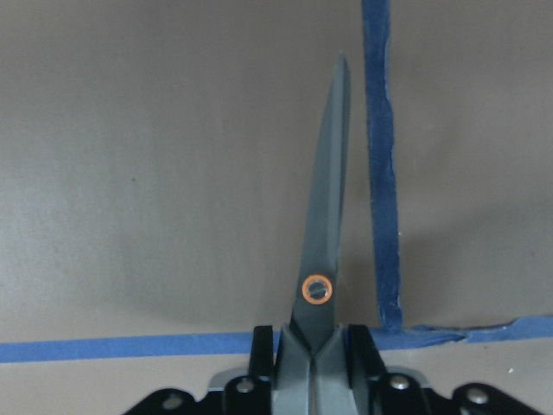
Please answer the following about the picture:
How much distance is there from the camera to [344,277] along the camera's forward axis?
0.550ft

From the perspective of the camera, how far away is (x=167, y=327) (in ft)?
0.579

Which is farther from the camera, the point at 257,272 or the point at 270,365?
the point at 257,272

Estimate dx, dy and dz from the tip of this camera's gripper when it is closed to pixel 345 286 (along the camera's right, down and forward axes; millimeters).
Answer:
(15, -25, 8)

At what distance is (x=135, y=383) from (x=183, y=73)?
13.8 centimetres

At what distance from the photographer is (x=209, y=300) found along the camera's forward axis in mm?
173

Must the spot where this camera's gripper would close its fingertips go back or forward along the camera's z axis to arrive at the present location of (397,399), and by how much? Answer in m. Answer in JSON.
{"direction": "back", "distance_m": 0.055}

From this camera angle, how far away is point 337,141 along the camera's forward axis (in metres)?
0.151

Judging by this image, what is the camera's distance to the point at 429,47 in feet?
0.491

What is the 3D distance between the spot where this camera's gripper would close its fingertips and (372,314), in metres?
0.032

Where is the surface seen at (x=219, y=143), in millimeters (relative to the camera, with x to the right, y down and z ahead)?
(-24, -25, 160)

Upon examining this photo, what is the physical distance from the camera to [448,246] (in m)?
0.163

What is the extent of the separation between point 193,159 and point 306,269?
0.063 metres

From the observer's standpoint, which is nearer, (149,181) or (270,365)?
(270,365)

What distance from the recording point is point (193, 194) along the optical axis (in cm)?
16.5

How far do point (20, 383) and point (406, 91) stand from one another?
0.215 meters

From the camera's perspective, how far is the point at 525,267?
16.3 centimetres

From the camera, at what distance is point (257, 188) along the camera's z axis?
0.535 ft

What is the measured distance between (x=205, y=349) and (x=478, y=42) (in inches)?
6.56

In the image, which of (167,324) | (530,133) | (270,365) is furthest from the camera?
(167,324)

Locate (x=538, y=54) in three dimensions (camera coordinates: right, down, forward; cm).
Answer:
(9.6, -5.7, 14.8)

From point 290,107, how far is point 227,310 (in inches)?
3.53

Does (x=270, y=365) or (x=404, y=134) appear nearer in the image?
(x=270, y=365)

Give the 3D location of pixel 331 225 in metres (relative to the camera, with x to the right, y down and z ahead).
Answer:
(0.019, 0.007, 0.150)

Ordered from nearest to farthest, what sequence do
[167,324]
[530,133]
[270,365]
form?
[270,365]
[530,133]
[167,324]

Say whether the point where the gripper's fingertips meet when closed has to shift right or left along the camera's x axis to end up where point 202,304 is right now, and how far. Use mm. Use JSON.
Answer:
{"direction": "left", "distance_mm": 46}

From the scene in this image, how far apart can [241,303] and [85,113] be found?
10.1cm
